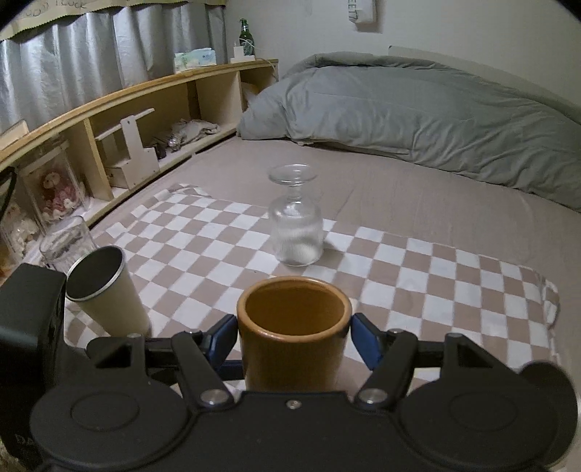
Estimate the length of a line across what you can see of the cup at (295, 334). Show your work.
Actual size ≈ 4.8 cm
Endpoints: (240, 334), (346, 334)
Apparent size = 346 - 240 = 106 px
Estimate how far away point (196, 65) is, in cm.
83.9
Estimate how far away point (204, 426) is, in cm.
4.6
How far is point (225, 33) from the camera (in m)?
1.098
